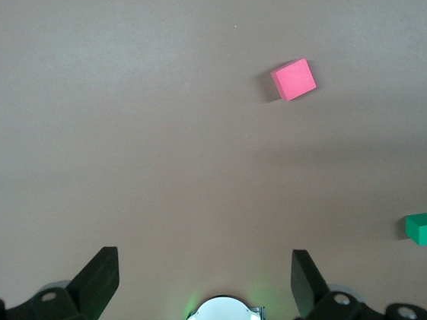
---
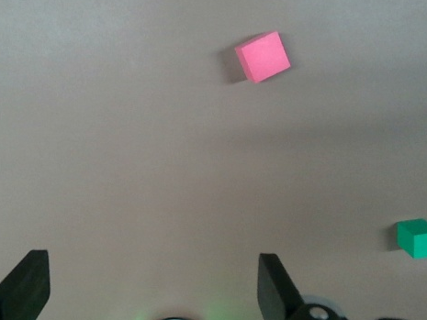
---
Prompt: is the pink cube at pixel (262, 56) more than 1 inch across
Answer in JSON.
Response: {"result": true}

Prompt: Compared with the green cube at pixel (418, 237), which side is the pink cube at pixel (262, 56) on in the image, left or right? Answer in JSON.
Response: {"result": "left"}

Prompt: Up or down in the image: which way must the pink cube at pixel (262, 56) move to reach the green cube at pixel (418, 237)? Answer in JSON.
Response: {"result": "down"}

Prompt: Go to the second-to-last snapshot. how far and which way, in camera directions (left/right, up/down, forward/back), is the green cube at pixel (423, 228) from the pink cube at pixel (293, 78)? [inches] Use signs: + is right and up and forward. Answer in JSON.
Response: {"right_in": 12.1, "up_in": -11.9, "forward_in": 3.7}

